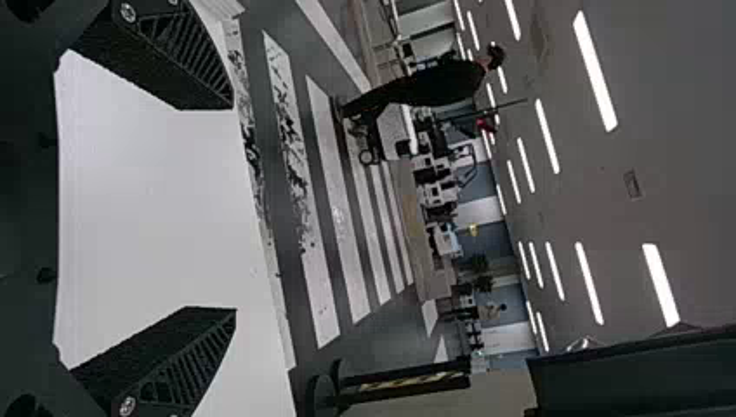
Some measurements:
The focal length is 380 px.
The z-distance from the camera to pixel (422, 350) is 5.73 m.
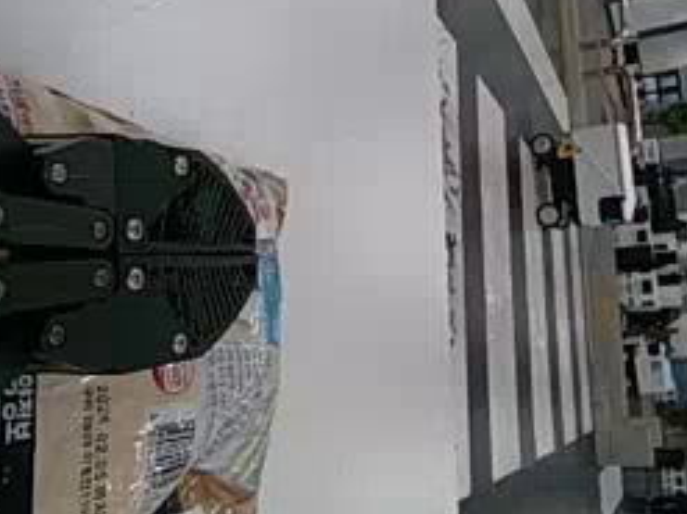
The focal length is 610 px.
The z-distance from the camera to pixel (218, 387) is 0.24 m.
